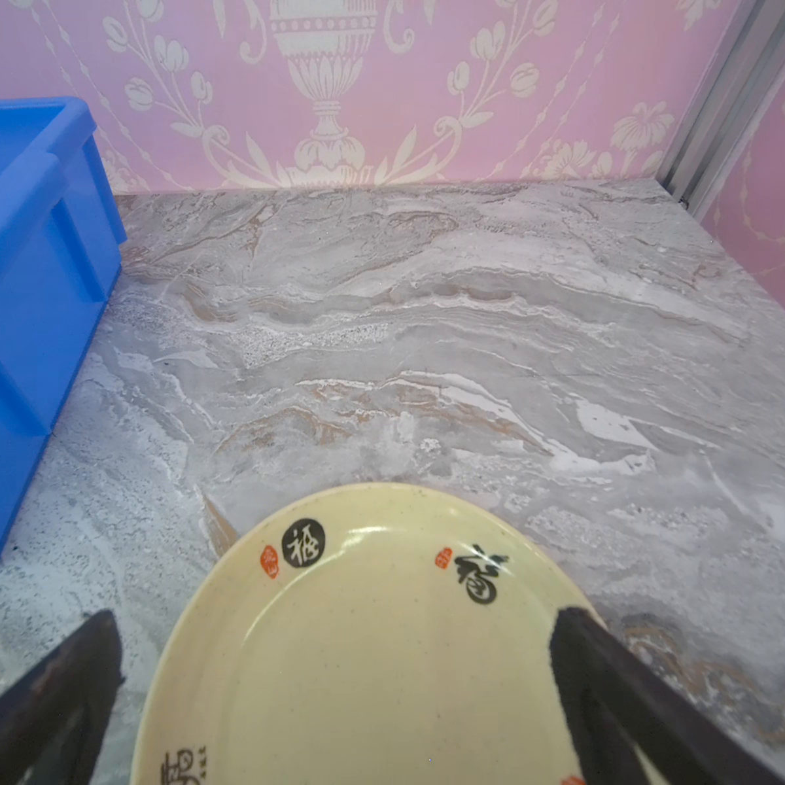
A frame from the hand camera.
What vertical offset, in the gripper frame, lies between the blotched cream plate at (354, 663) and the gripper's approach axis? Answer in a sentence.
In gripper coordinates, the vertical delta from the gripper's pointing axis to the blotched cream plate is 6.6 cm down.
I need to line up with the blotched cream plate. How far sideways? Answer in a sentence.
The arm's lateral step to align the jaws with the blotched cream plate is 0.8 cm to the right.
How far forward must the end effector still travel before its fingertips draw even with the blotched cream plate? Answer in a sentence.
Along the tool axis, the blotched cream plate sits beyond the tool tip by 3.7 cm.
